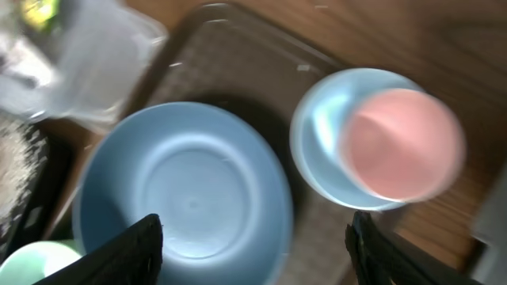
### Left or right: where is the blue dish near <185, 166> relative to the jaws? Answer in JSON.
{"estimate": "left"}

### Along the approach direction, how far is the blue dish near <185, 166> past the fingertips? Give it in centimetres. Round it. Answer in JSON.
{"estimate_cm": 17}

